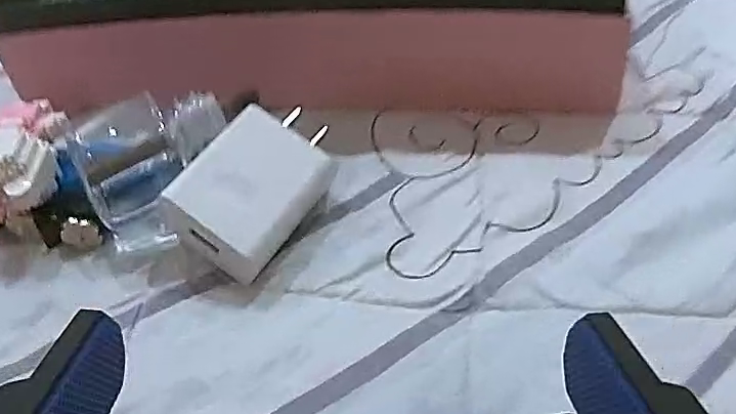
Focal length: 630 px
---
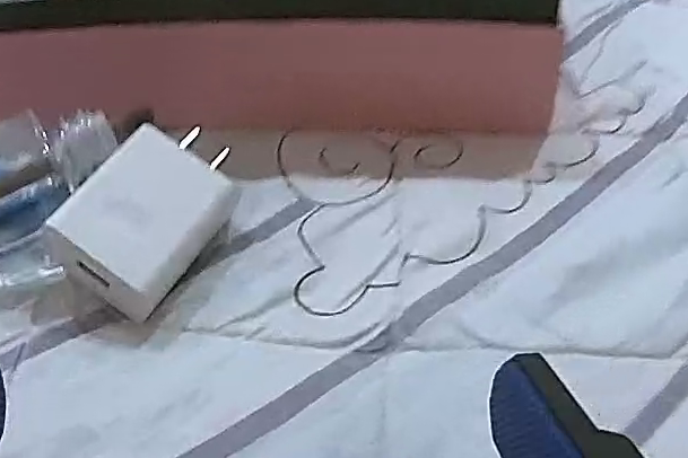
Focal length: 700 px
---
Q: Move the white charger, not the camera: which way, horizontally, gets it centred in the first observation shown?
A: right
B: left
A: A
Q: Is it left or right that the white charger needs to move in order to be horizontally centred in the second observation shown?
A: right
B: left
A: A
